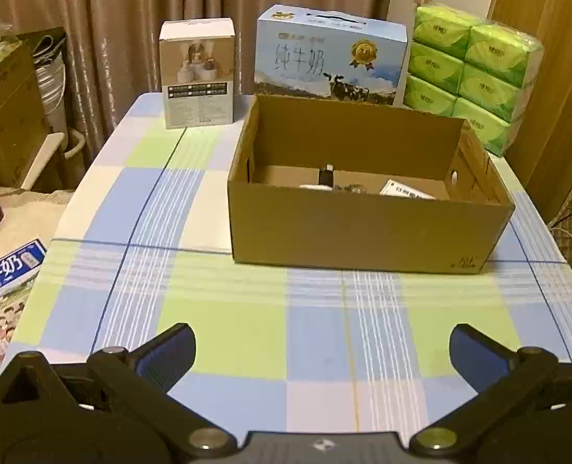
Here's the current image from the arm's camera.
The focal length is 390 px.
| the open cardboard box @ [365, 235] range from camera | 44.3 centimetres |
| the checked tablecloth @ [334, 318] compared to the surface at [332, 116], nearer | the checked tablecloth @ [334, 318] |
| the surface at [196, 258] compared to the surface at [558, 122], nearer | the surface at [196, 258] |
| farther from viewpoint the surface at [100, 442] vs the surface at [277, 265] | the surface at [277, 265] |
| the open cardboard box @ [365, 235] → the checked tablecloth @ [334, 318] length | 10.3 centimetres |
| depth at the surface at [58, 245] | 49.2 centimetres |
